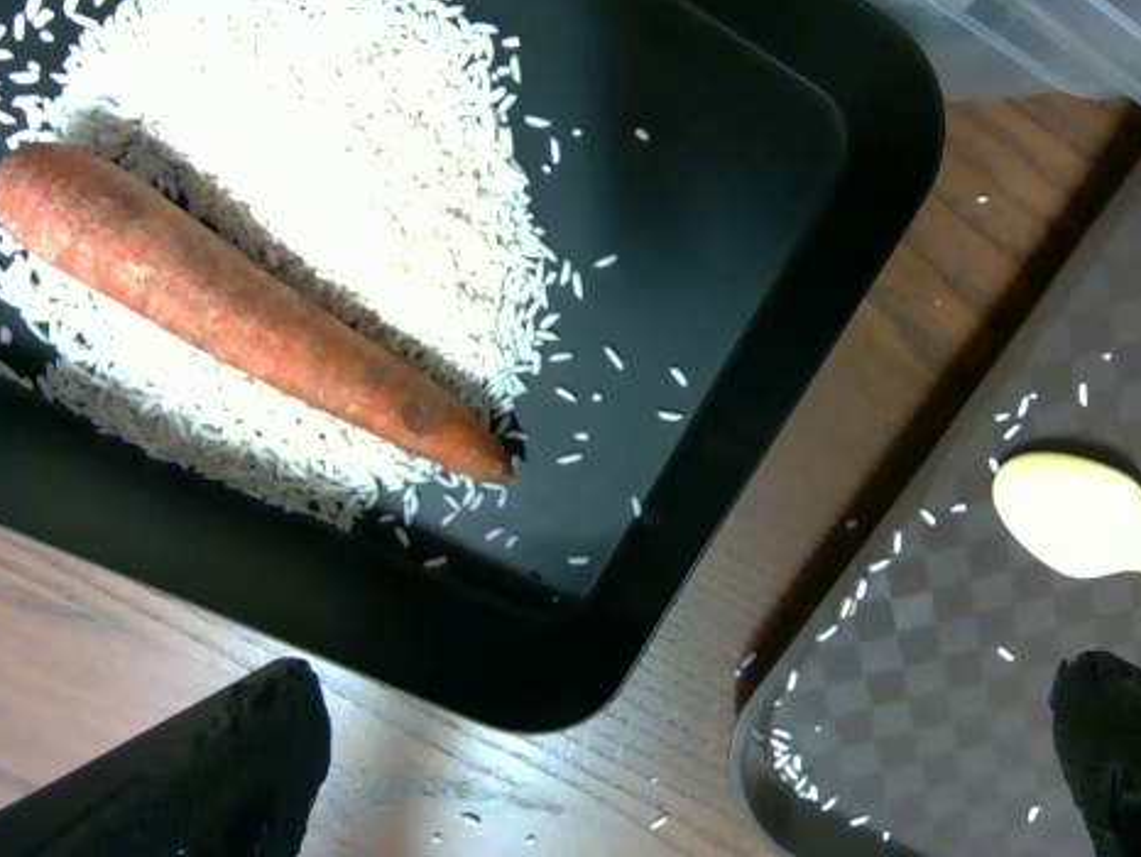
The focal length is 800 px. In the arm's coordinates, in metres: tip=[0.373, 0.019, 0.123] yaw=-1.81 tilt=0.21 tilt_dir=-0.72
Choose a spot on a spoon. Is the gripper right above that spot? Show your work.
Spoon: pixel (1073, 505)
Where the gripper would land: (634, 416)
Gap right in the picture ≈ 0.131 m
Gap up in the picture ≈ -0.029 m
Picture right, in the arm's axes = (cos(yaw), sin(yaw)) = (cos(-1.81), sin(-1.81)) = (-0.237, -0.972)
Picture up, in the arm's axes = (-sin(yaw), cos(yaw)) = (0.972, -0.237)
Move = gap right × picture right + gap up × picture up = 0.131 × (-0.237, -0.972) + (-0.029) × (0.972, -0.237) = (-0.059, -0.120) m
Goal = tip + move = (0.373, 0.019) + (-0.059, -0.120) = (0.314, -0.101) m
Length of the move = √((-0.059)² + (-0.120)²) = 0.134 m
Lined up (within 0.02 m)? 0.134 ≥ 0.02, so no
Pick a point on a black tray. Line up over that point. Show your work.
Black tray: pixel (752, 209)
Where the gripper would land: (634, 416)
Gap right in the picture ≈ 0.031 m
Gap up in the picture ≈ 0.055 m
Picture right, in the arm's axes = (cos(yaw), sin(yaw)) = (cos(-1.81), sin(-1.81)) = (-0.237, -0.972)
Picture up, in the arm's axes = (-sin(yaw), cos(yaw)) = (0.972, -0.237)
Move = gap right × picture right + gap up × picture up = 0.031 × (-0.237, -0.972) + 0.055 × (0.972, -0.237) = (0.046, -0.043) m
Goal = tip + move = (0.373, 0.019) + (0.046, -0.043) = (0.419, -0.024) m
Length of the move = √(0.046² + (-0.043)²) = 0.063 m
Lined up before moving (within 0.02 m)? 0.063 ≥ 0.02, so no
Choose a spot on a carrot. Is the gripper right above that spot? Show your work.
Carrot: pixel (82, 211)
Where the gripper would land: (634, 416)
Gap right in the picture ≈ -0.118 m
Gap up in the picture ≈ 0.055 m
Picture right, in the arm's axes = (cos(yaw), sin(yaw)) = (cos(-1.81), sin(-1.81)) = (-0.237, -0.972)
Picture up, in the arm's axes = (-sin(yaw), cos(yaw)) = (0.972, -0.237)
Move = gap right × picture right + gap up × picture up = -0.118 × (-0.237, -0.972) + 0.055 × (0.972, -0.237) = (0.081, 0.102) m
Goal = tip + move = (0.373, 0.019) + (0.081, 0.102) = (0.454, 0.121) m
Length of the move = √(0.081² + 0.102²) = 0.130 m
Lined up (within 0.02 m)? 0.130 ≥ 0.02, so no
